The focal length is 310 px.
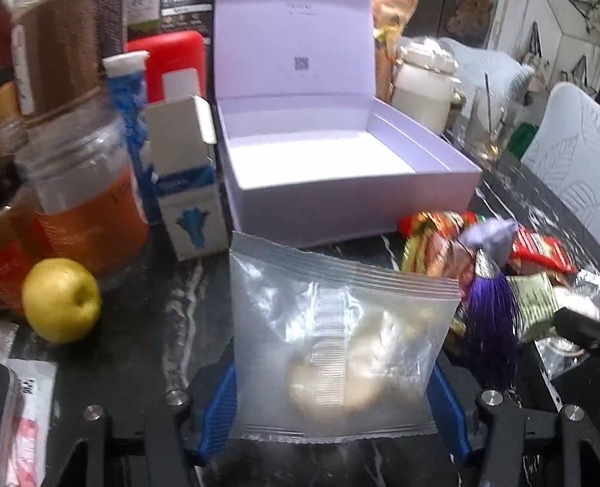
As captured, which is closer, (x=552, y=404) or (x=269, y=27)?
(x=552, y=404)

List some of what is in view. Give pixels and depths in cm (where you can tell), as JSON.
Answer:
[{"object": "orange-filled jar", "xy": [84, 210], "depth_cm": 15.2}, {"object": "yellow apple", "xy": [62, 300]}]

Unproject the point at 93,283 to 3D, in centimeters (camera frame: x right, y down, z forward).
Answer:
(-13.3, 2.3, 16.0)

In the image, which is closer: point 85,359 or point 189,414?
point 189,414

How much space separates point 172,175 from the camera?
6.86 inches

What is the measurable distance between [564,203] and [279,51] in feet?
1.610

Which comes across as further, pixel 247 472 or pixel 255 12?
pixel 255 12

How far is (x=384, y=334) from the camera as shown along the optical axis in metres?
0.093

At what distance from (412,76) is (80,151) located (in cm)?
41.4

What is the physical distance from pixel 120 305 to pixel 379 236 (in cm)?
21.2

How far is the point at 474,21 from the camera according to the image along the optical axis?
4.882 ft

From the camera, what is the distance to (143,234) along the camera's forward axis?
20.8 centimetres

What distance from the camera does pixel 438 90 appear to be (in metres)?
0.367

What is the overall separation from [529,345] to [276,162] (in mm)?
305

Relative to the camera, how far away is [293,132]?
0.397 meters

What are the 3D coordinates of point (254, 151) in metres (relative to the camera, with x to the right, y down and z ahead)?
(-0.055, -0.110, 0.350)

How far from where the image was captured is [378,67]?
0.384 m

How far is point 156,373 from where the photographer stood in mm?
152
